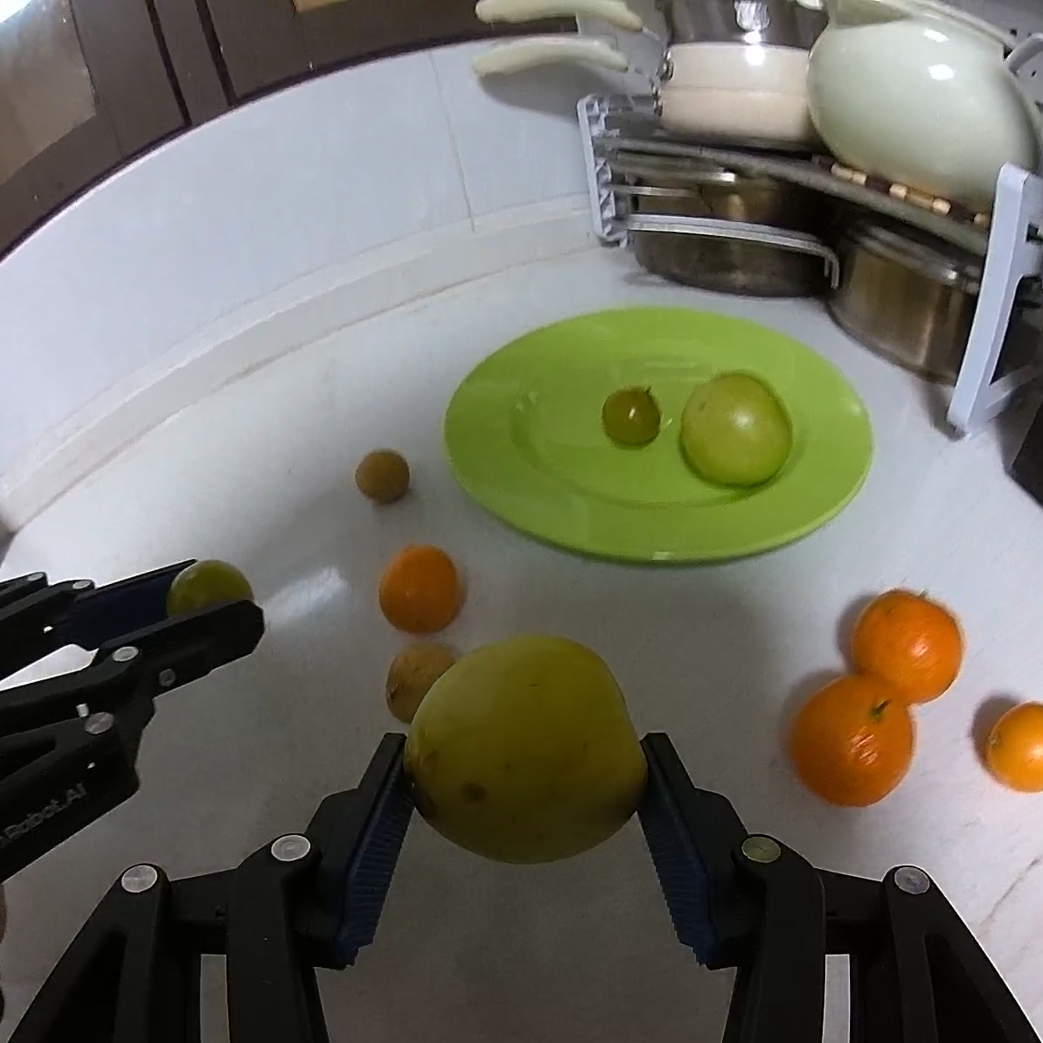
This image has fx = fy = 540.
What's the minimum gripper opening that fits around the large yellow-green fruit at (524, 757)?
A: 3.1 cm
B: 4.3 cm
B
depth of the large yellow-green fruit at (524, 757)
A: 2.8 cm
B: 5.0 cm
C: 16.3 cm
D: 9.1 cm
D
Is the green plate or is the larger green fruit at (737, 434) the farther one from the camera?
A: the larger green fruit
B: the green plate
B
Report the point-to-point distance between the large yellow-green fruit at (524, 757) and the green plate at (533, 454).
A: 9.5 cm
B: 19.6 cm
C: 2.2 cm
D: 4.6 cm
B
